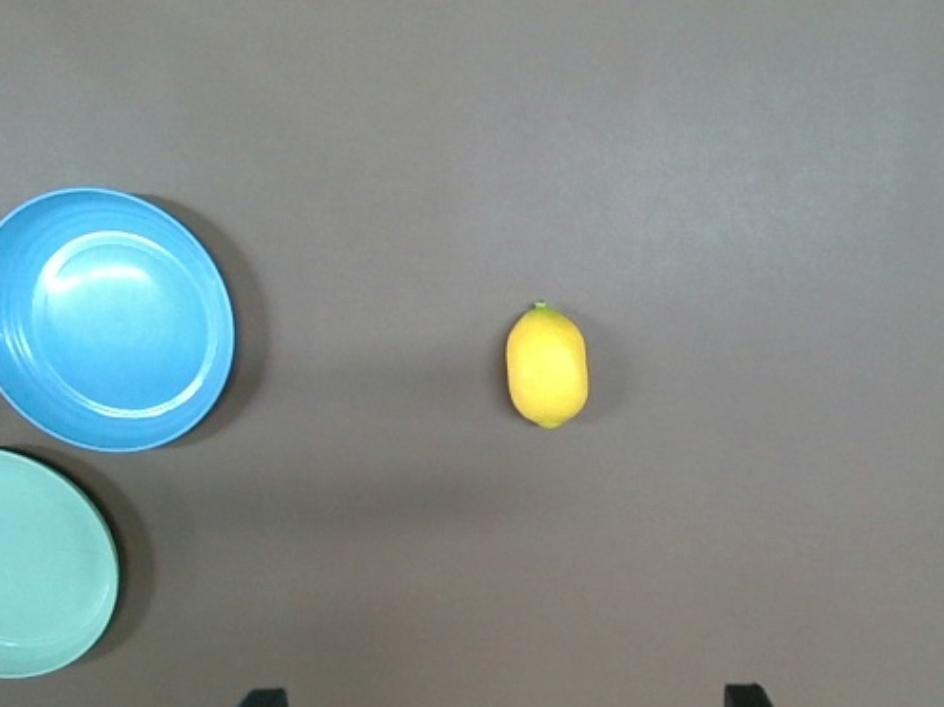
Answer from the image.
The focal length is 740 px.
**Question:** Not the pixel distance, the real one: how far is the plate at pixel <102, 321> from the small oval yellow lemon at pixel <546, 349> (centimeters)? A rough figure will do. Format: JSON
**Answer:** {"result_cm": 34}

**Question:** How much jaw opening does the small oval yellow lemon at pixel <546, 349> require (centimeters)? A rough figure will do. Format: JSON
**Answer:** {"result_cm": 6}

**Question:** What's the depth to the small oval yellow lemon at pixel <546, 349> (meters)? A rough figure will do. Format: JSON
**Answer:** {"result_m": 0.51}

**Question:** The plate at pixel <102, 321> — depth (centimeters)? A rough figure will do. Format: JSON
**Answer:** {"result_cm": 56}

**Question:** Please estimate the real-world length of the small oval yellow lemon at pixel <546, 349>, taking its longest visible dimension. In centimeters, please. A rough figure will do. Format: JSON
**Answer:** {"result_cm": 9}

